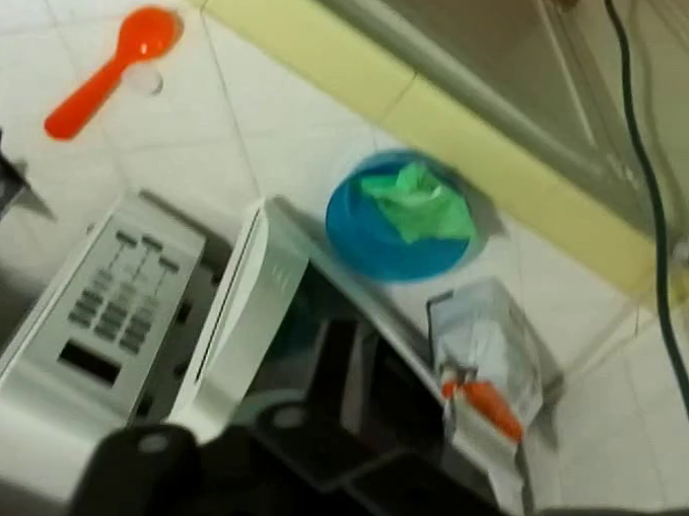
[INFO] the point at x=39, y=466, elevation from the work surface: 10 inches.
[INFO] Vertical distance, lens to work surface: 21 inches.
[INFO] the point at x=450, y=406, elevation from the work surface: 4 inches.
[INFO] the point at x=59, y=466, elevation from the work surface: 10 inches.
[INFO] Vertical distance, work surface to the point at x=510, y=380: 3 inches.
